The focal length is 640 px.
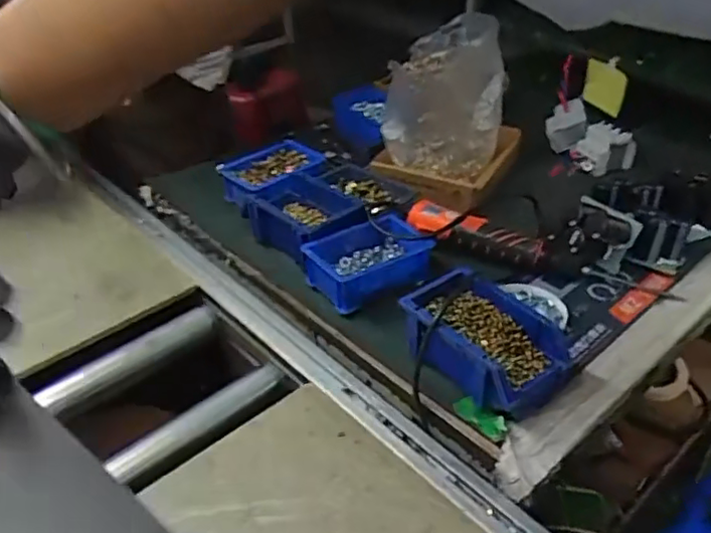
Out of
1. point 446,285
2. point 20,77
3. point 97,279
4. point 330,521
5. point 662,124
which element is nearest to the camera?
point 20,77

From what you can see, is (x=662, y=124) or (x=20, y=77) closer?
(x=20, y=77)

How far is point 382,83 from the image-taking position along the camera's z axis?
1215 millimetres

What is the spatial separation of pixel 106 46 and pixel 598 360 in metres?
0.607

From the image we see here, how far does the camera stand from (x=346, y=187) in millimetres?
964

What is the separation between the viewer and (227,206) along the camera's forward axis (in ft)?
3.212

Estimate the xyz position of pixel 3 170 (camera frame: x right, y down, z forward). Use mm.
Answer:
(-127, -35, 233)

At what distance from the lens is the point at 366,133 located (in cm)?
112.1

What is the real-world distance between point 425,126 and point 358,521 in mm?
641

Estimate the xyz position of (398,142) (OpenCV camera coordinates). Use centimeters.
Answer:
(6.9, -19.7, 101.7)

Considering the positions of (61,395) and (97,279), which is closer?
(61,395)

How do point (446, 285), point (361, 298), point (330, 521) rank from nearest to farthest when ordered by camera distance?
point (330, 521)
point (446, 285)
point (361, 298)

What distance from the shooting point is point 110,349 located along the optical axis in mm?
786

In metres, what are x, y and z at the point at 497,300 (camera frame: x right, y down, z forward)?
(0.156, 0.037, 0.703)

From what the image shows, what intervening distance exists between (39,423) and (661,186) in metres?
0.843

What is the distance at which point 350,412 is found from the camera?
686 millimetres

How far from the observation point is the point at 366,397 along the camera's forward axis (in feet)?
2.306

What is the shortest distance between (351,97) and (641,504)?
33.46 inches

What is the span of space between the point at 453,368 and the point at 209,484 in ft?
0.866

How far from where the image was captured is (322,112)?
2612 millimetres

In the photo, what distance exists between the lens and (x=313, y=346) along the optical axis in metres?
0.764

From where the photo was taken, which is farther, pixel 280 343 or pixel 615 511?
pixel 615 511

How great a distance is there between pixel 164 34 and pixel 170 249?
25.12 inches
